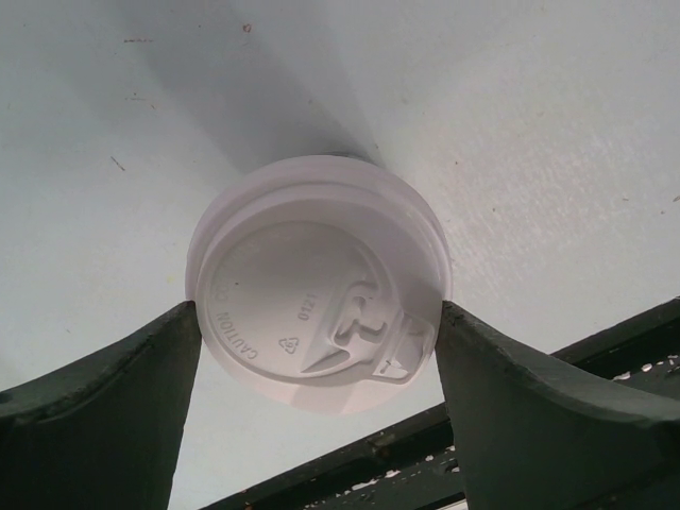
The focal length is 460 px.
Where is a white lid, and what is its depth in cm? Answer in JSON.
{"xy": [318, 271], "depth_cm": 14.0}
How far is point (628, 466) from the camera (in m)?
0.06
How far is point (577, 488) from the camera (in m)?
0.07
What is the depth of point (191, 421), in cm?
32.9
